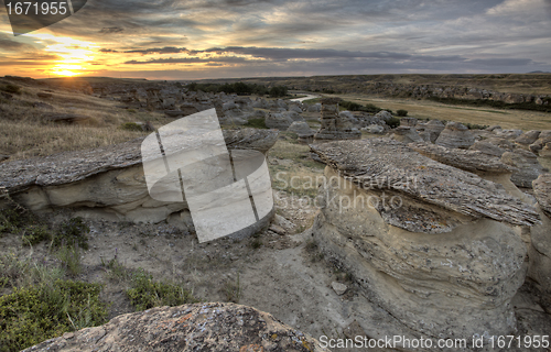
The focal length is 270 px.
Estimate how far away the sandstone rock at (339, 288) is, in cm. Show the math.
Edges: (331, 287), (348, 287)
Real size: about 27.8 cm
Apparent size = 348 - 331 = 17 px
Distance = focal length * real size / apparent size = 270 * 27.8 / 17 = 441.5 cm
